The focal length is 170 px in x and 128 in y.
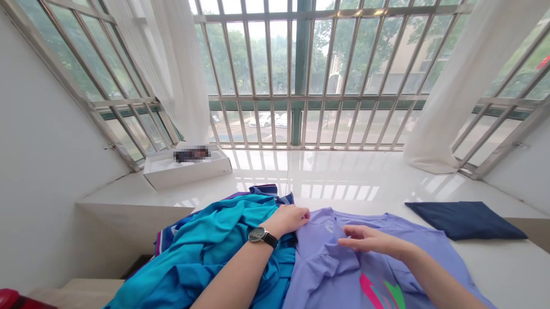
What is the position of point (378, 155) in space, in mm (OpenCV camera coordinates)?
(720, 8, 1115)

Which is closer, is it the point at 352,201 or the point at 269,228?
the point at 269,228

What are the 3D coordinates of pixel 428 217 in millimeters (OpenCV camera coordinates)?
(436, 236, 420)

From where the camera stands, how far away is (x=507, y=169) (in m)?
0.622

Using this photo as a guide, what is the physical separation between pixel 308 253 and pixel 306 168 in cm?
99.5

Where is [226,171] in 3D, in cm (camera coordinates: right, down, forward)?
(-25.2, 12.1, 88.0)

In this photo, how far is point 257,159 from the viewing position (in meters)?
1.295

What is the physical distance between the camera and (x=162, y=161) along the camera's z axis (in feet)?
2.945

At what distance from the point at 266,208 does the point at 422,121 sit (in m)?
0.992

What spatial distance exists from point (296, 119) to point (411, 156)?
0.722 meters

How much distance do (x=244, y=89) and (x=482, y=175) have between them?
131.1 centimetres

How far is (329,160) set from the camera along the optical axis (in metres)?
1.201

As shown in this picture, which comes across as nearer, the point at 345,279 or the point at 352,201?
the point at 345,279

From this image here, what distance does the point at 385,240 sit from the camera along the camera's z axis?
0.913ft

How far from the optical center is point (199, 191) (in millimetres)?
832

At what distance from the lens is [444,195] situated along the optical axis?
903 mm

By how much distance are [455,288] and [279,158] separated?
1105mm

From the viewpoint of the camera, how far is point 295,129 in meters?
1.152

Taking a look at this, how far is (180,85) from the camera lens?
897 millimetres

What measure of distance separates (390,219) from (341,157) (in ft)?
2.631
